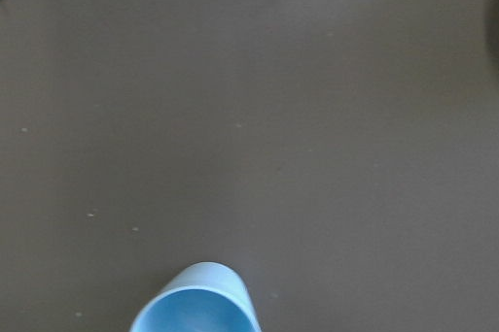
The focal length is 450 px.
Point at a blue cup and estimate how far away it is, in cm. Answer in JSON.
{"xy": [198, 324], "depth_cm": 33.1}
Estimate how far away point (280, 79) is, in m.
0.326
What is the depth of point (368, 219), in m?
0.321
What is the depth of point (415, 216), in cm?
31.7
